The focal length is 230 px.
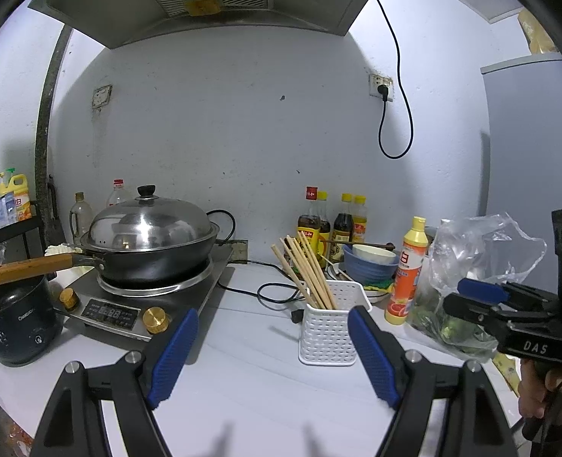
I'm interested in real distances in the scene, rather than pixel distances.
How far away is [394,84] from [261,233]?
2.364 feet

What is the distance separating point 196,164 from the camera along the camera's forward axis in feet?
2.258

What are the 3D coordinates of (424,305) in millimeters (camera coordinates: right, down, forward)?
(314, 160, 417)

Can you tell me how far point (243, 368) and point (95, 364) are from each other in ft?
0.891

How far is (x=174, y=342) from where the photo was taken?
3.20 inches

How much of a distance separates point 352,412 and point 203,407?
0.211 m

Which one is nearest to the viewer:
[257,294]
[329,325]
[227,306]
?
[329,325]

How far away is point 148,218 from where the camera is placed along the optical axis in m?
0.382

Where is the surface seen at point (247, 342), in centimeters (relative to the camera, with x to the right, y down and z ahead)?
(-6.1, 20.8, 38.8)

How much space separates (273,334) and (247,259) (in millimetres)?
375

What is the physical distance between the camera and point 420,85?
647mm

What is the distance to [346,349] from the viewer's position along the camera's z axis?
32.7 cm

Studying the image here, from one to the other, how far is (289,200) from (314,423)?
612 millimetres

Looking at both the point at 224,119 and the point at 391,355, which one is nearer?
the point at 391,355

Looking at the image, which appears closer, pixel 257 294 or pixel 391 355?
pixel 391 355

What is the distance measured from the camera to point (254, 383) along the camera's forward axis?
0.964 feet

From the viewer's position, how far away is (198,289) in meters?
0.412

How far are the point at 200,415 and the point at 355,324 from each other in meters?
0.274

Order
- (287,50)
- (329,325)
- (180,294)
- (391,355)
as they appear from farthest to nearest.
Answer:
(287,50) → (180,294) → (329,325) → (391,355)

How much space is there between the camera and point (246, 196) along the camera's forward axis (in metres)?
0.722

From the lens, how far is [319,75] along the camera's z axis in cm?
63.7

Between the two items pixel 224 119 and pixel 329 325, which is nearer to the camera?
pixel 329 325

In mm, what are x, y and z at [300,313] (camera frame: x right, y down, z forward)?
(41, 177, 462)
